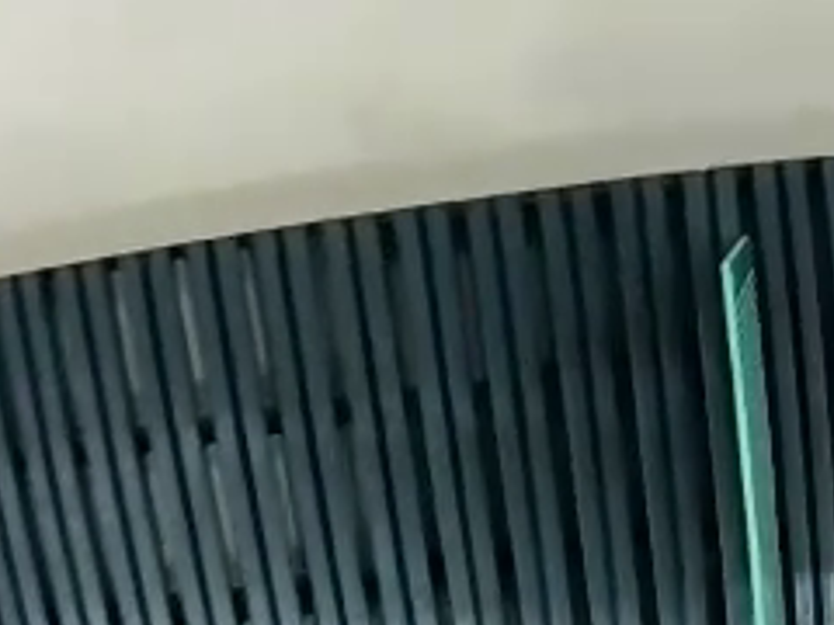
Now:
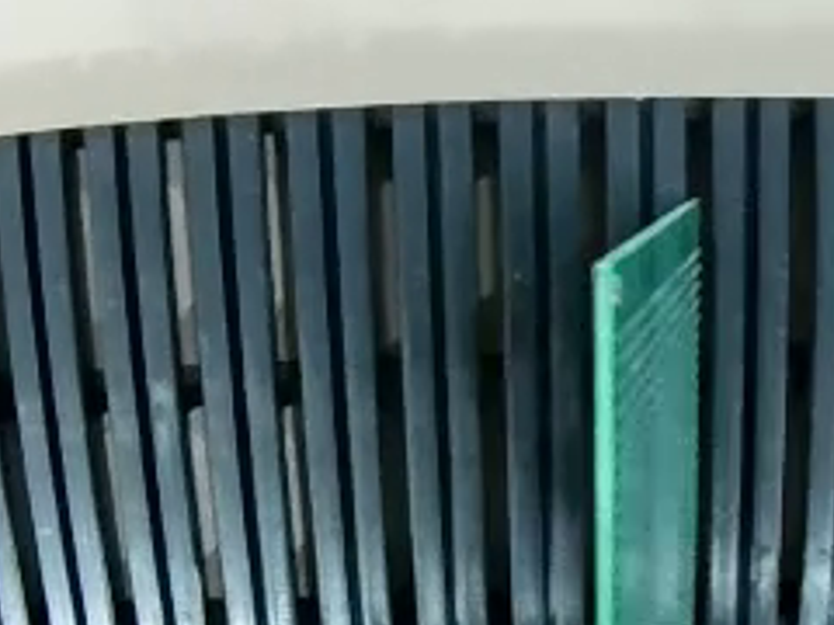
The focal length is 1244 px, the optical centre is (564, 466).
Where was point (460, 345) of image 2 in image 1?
[600, 359]
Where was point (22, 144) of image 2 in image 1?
[275, 236]
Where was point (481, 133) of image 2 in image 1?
[599, 205]
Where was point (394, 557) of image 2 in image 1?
[562, 512]
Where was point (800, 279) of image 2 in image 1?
[826, 286]
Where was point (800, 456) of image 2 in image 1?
out of view
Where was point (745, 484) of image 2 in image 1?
[804, 434]
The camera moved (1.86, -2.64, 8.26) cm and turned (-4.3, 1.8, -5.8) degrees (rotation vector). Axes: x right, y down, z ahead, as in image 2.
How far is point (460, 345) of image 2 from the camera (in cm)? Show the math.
Same point in image 1: (600, 359)
Lens distortion: small
Corrected for the turn = (600, 359) rotated by (4.3, -1.8, 5.8) degrees = (577, 267)
Parallax in x = 577 - 460 = 117 px
Pixels from centre = 577 - 564 = 13 px
Depth = (focal length * move right - pixels from centre * move ahead) / parallax = (1244 * 1.86 - 13 * 8.26) / 117 = (2313.84 - 107.38) / 117 = 2206.46 / 117 = 18.9 cm
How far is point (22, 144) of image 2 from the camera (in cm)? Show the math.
Same point in image 1: (275, 236)
Lens distortion: too large to triangulate
Estimated depth: about 17.6 cm
